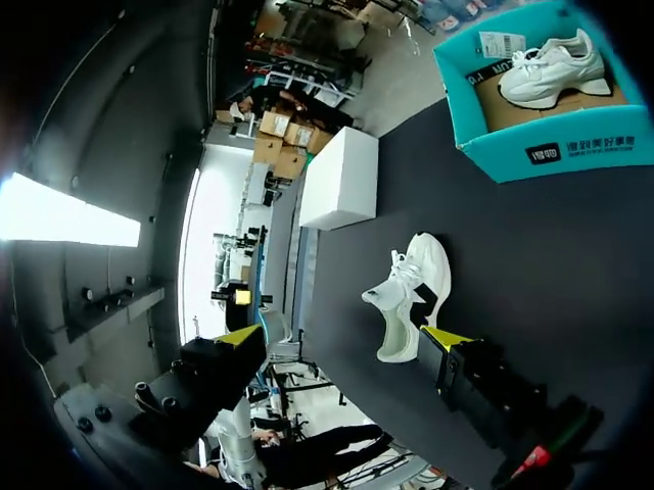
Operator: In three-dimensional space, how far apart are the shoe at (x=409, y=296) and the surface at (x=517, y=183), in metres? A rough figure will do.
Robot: 0.31 m
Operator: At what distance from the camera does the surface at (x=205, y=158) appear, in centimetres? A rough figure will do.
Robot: 396 cm
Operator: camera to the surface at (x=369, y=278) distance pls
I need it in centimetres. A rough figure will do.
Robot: 68 cm
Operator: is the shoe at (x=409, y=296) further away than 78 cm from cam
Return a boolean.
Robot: false
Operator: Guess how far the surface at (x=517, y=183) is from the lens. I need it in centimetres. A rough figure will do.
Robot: 28 cm
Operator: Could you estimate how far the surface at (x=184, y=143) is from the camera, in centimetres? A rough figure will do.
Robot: 356 cm
